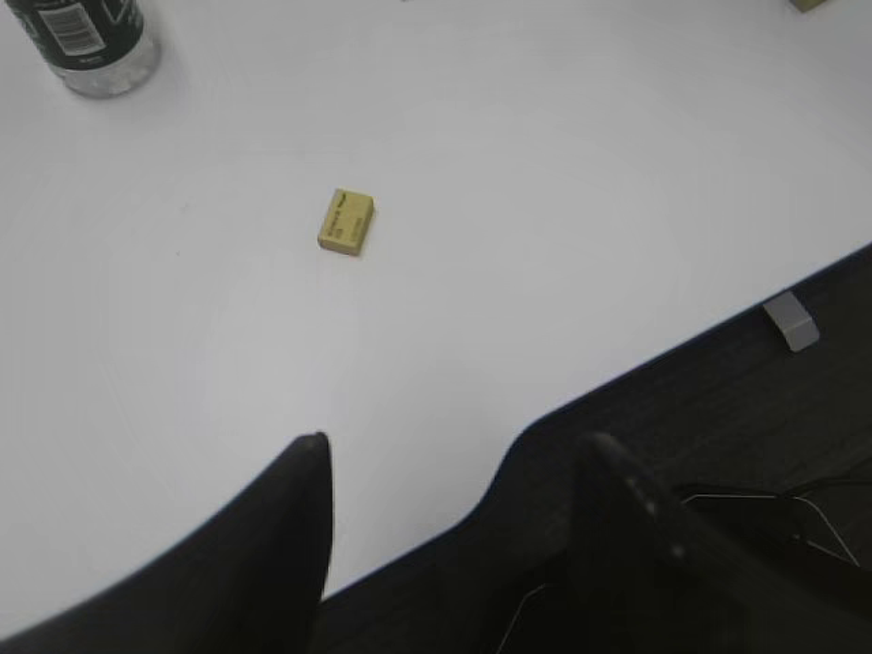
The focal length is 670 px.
Along the gripper's pointing direction, the eraser lies ahead of the fingertips by 24.2cm.
The left-right offset of the eraser with respect to the end effector is 5.1cm left.
